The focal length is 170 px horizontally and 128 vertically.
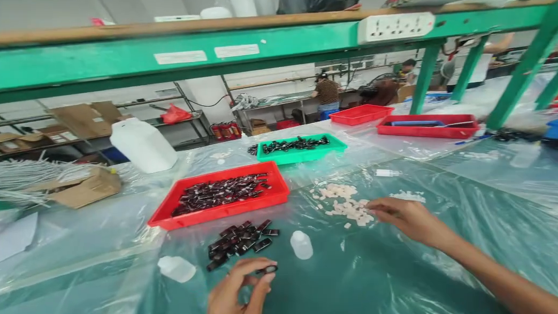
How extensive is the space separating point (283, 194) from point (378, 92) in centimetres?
156.4

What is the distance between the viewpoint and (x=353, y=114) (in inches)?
43.92

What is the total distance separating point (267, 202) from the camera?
478mm

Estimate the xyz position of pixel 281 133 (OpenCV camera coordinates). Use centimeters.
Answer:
(1.6, -20.1, 110.7)

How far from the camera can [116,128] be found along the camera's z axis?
70.5cm

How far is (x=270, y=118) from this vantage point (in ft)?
12.733

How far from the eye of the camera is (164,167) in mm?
853

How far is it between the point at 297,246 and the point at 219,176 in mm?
449

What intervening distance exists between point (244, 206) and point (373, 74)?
391.2 cm

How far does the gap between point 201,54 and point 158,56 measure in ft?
0.211

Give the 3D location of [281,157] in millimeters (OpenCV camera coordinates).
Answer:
(13, 5, 713)

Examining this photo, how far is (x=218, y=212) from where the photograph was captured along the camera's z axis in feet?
1.550

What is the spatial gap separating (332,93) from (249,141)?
2152 mm

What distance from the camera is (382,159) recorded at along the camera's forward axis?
0.613 m

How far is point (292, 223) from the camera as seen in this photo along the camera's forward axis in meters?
0.410

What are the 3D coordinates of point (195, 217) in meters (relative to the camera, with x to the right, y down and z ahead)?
(-0.229, 0.218, 0.467)

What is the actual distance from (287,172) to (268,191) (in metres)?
0.134

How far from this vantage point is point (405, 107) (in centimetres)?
109.7
